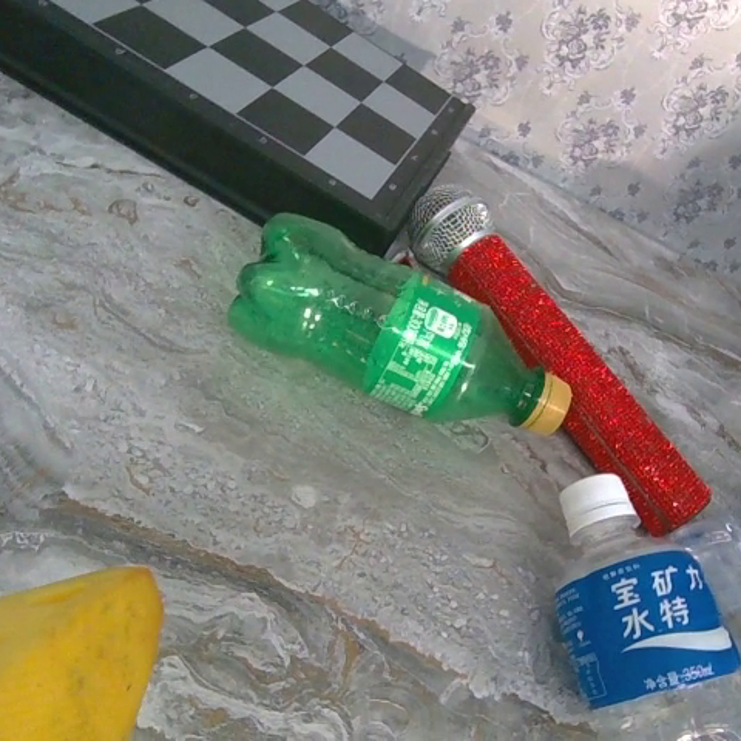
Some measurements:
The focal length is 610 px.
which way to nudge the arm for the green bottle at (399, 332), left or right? Left
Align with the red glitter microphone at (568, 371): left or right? Right
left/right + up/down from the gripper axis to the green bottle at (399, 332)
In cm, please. 2.5 centimetres left, 2.3 centimetres down
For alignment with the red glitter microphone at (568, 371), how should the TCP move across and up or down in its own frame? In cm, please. 5.8 centimetres right, 6.7 centimetres down
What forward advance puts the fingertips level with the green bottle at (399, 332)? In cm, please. Approximately 16.7 centimetres
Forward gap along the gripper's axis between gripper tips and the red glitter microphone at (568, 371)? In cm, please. Approximately 22.2 centimetres
